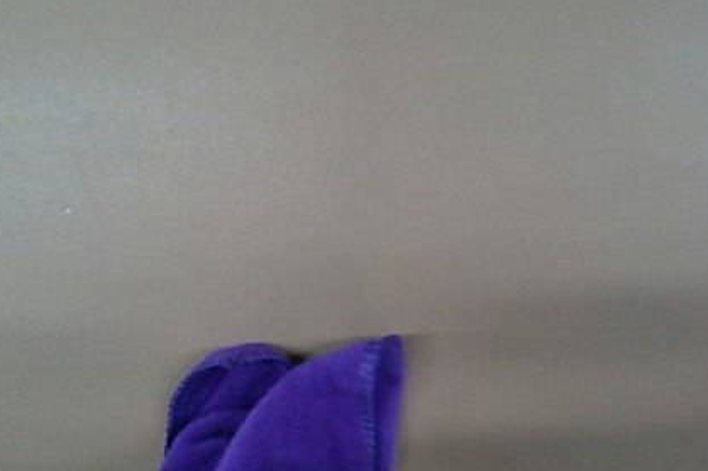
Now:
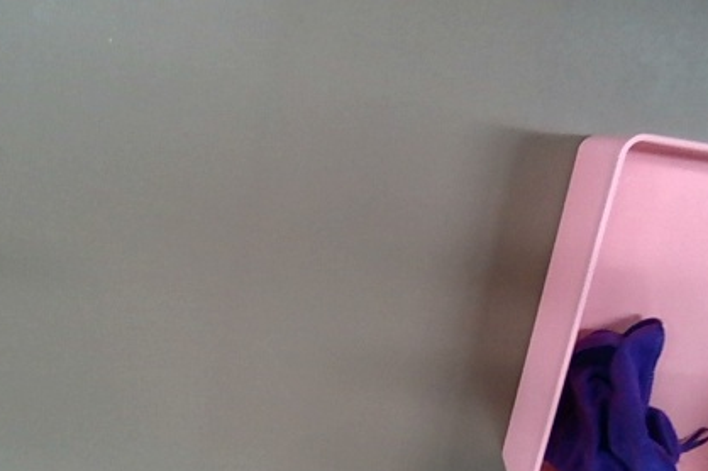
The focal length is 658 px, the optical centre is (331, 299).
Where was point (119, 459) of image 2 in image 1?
out of view
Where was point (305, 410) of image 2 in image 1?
out of view
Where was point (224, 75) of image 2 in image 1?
[266, 208]
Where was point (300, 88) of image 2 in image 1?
[404, 194]
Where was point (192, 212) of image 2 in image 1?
hidden
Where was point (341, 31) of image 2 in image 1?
[451, 75]
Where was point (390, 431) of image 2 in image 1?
out of view
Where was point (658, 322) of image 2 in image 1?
out of view
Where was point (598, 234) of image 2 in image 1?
out of view
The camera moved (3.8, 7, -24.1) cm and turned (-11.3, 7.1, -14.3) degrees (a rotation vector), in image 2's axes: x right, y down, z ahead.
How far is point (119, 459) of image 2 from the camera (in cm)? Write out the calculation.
In image 1: out of view, so can't triangulate
Depth by eye ≈ 61.6 cm
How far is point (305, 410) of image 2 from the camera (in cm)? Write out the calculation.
In image 1: out of view, so can't triangulate
Depth by eye ≈ 59.9 cm
